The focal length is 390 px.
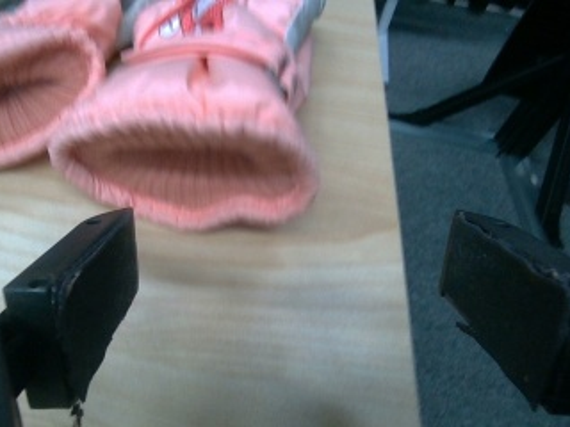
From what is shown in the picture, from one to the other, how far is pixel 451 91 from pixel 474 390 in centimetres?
105.0

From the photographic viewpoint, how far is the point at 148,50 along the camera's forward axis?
149 mm

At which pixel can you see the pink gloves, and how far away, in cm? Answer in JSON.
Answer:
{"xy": [184, 134], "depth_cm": 12.1}

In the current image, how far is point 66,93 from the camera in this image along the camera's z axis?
0.15m

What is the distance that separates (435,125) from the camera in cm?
128.5

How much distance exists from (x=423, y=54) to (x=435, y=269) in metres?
1.02

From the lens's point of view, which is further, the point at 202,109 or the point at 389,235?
the point at 389,235

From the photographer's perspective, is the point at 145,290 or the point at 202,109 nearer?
the point at 202,109

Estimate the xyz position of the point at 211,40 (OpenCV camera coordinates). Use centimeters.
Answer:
(-2.9, -6.8, 14.9)

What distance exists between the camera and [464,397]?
76.3 centimetres

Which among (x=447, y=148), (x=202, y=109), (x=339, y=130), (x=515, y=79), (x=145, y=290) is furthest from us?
(x=447, y=148)

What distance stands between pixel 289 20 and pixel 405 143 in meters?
1.08

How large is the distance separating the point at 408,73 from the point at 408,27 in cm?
39.0

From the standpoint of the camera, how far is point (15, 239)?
143mm

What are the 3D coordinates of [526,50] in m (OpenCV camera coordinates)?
(0.646, -0.439, 1.096)

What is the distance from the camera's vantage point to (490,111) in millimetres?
1388

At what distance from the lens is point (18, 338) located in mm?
58

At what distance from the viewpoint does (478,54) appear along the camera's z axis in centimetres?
166.7
